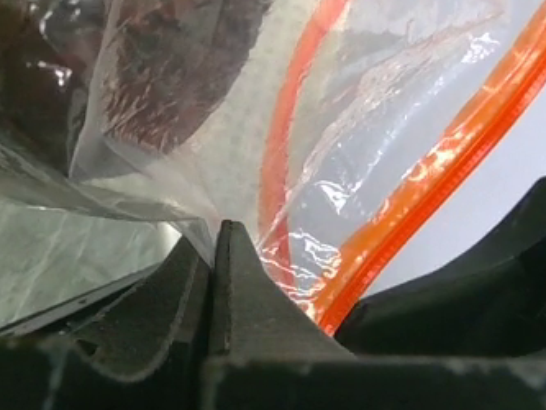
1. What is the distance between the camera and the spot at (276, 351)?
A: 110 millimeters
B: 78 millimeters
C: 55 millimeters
B
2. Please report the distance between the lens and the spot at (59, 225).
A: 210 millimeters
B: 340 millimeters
B
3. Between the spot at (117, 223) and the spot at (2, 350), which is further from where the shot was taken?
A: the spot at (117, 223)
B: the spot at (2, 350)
A
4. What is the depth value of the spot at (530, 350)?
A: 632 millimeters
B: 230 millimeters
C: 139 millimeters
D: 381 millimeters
B
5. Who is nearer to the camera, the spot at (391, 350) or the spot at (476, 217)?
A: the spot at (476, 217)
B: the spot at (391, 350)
B
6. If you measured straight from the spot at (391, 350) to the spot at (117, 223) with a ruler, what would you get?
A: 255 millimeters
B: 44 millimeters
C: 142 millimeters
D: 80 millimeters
A
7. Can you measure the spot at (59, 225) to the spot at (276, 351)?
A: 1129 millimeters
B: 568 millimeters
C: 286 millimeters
C
